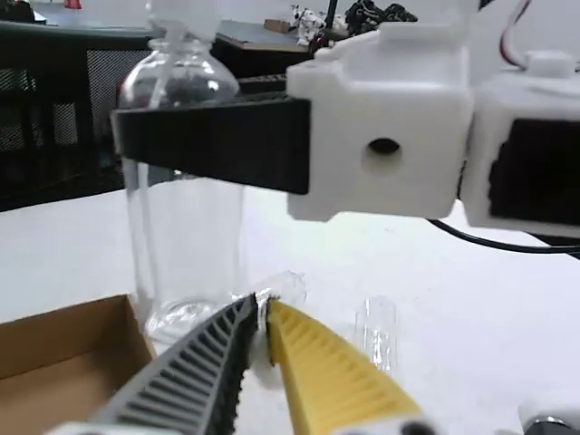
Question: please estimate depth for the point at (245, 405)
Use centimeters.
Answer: approximately 30.0 cm

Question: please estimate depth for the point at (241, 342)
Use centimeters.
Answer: approximately 10.9 cm

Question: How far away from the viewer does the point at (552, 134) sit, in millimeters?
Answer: approximately 72 mm

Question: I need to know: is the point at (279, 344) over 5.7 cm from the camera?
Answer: yes

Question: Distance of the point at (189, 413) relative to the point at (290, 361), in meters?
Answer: approximately 0.031 m

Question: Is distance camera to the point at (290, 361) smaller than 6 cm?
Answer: no

